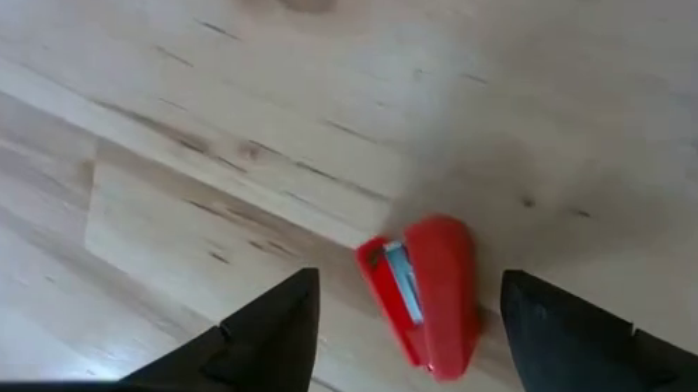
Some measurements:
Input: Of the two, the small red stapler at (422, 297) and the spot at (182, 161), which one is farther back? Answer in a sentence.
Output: That's the spot at (182, 161).
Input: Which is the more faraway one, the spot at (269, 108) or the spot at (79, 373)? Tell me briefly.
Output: The spot at (79, 373).
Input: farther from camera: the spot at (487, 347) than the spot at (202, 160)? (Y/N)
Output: N
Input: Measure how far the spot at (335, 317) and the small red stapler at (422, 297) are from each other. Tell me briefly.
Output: Just about 1.5 inches.
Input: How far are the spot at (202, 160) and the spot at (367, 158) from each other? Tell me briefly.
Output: About 2.2 inches.
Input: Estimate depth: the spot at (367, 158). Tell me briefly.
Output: 4.8 inches or so.
